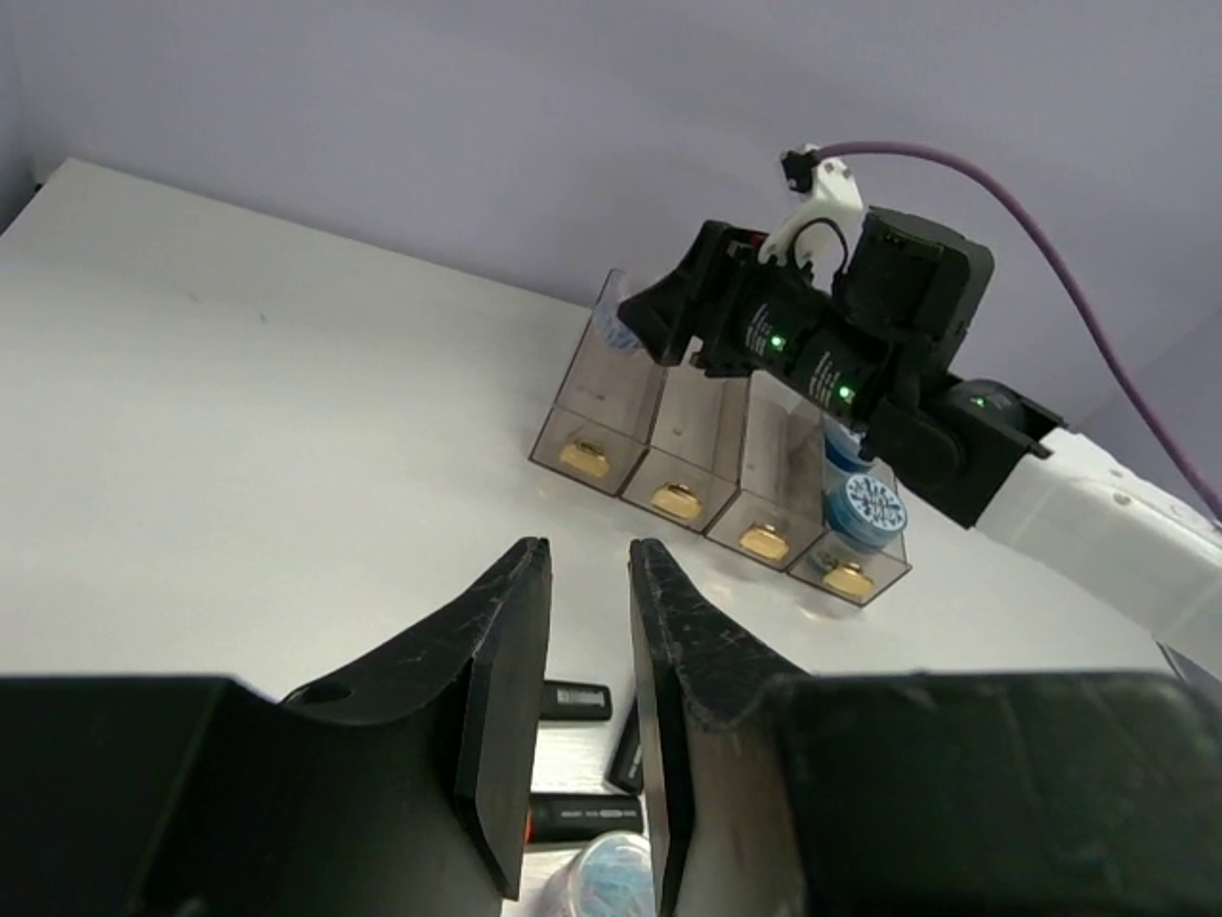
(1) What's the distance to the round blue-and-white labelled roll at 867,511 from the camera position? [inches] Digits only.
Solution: 24.1
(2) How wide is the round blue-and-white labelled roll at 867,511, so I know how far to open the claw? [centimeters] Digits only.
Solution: 6.1
